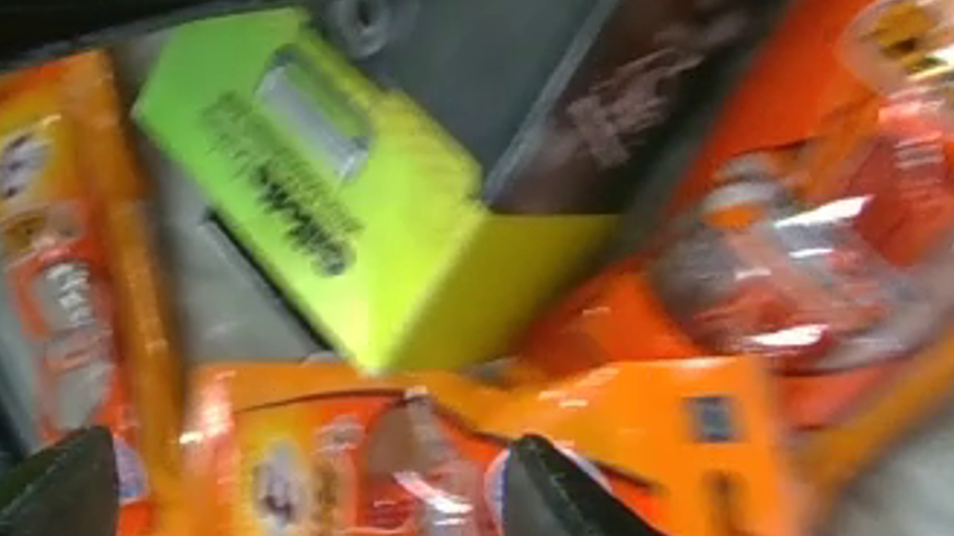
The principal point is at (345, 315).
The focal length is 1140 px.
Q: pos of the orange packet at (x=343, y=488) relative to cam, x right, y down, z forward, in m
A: (0.000, 0.043, 0.287)
